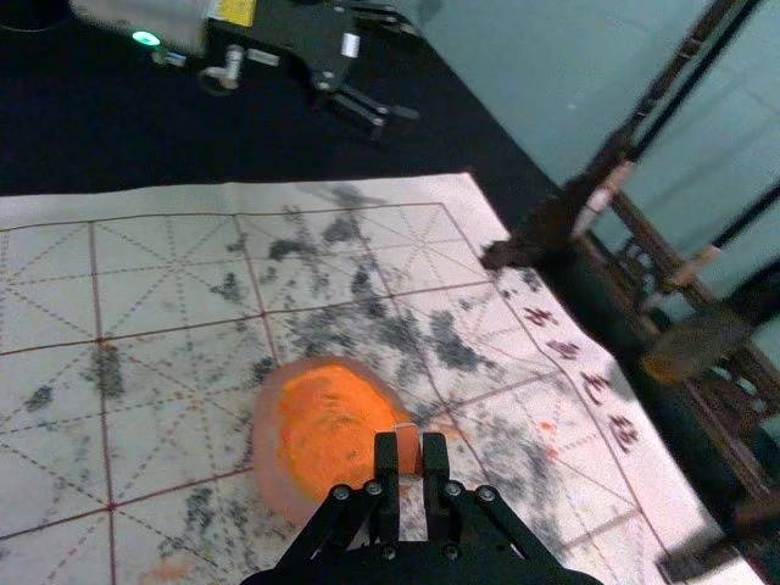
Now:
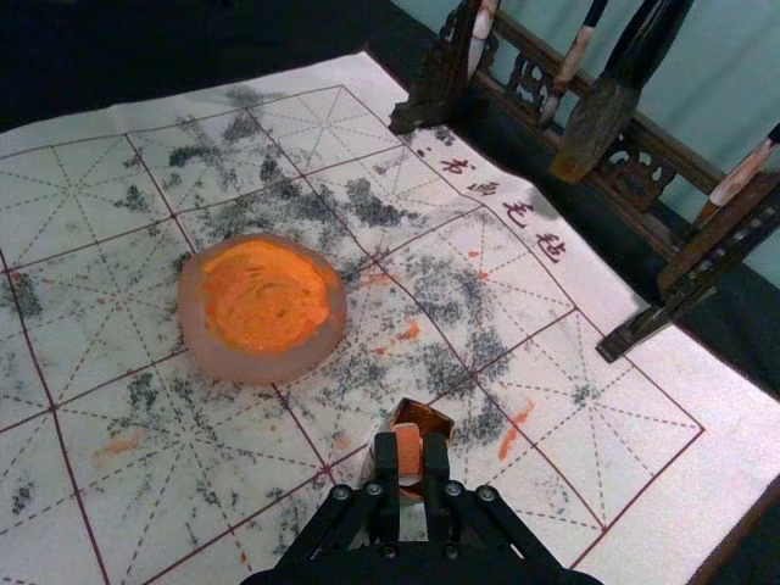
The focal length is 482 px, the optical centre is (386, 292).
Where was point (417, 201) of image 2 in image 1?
[496, 349]
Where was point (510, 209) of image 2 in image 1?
[587, 380]
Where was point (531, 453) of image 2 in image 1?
out of view
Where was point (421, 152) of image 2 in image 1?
[506, 294]
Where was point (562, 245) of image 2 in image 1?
[634, 434]
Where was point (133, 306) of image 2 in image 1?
[208, 407]
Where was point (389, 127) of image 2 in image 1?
[480, 259]
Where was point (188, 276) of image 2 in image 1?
[268, 390]
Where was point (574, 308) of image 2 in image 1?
[638, 510]
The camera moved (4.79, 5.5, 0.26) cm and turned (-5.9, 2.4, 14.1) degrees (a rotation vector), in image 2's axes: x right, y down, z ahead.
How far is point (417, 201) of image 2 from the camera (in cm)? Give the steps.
In image 1: (496, 349)
Lens distortion: small
Without the rotation = (496, 349) rotated by (5.9, -2.4, -14.1) degrees = (479, 274)
Parallax in y = 274 - 201 = 73 px
Pixels from centre = 274 - 292 = -18 px
Depth = (focal length * move down - pixels from centre * move ahead) / parallax = (482 * 5.5 - (-18) * 0.26) / 73 = (2651 - (-4.68)) / 73 = 2655.68 / 73 = 36.4 cm
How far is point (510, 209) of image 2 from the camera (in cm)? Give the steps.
In image 1: (587, 380)
Lens distortion: small
Without the rotation = (587, 380) rotated by (5.9, -2.4, -14.1) degrees = (571, 281)
Parallax in y = 281 - 209 = 72 px
Pixels from centre = 281 - 292 = -11 px
Depth = (focal length * move down - pixels from centre * move ahead) / parallax = (482 * 5.5 - (-11) * 0.26) / 72 = (2651 - (-2.86)) / 72 = 2653.86 / 72 = 36.9 cm
